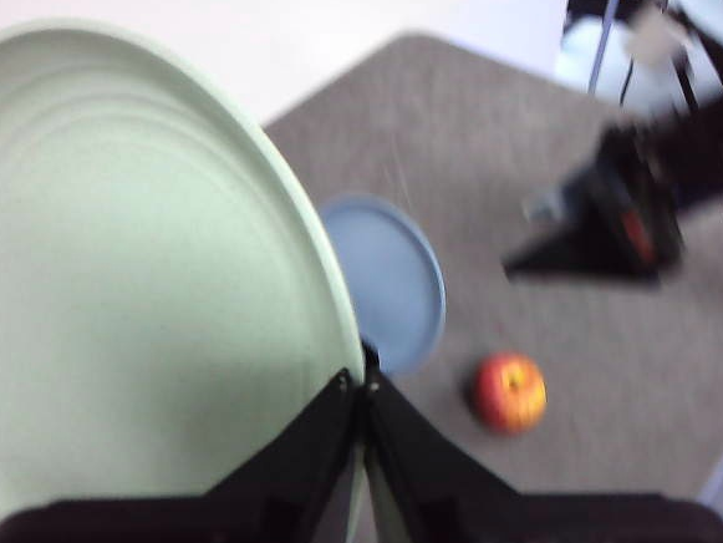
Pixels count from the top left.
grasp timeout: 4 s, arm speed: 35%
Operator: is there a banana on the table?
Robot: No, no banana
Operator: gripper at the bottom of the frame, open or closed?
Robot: Closed on the plate's rim
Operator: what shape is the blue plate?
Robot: The blue plate is round.
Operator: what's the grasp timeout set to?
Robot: The grasp timeout is 4 s.
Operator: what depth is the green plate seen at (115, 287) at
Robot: 17.2cm
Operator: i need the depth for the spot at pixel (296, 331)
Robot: 15.4cm
